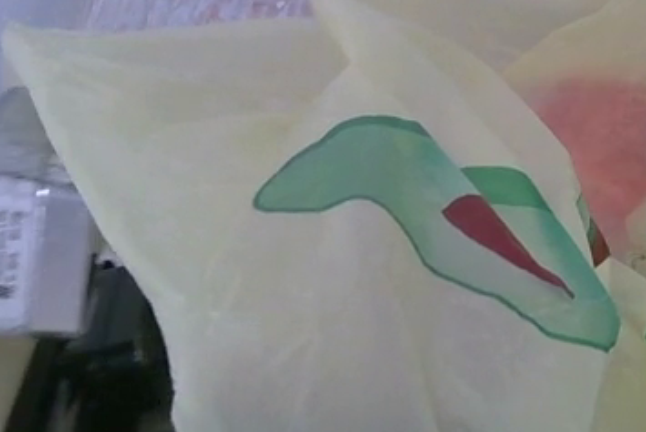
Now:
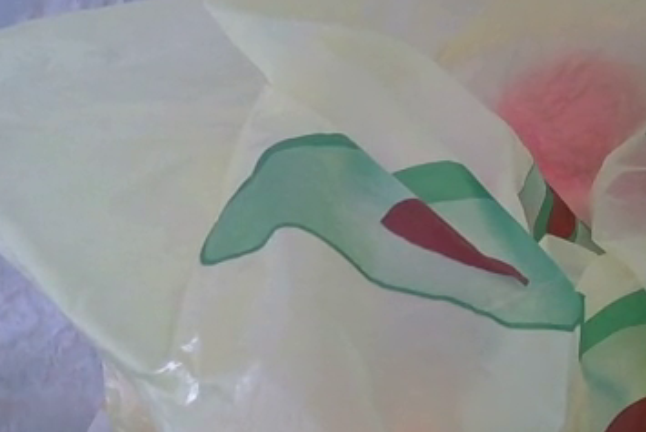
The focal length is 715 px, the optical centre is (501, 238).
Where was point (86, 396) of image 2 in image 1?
hidden
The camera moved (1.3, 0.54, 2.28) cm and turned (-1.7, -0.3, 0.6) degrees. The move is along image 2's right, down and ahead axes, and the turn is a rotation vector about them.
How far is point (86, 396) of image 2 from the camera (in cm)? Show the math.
Match in image 1: hidden, so can't triangulate
Depth ~ 44.7 cm
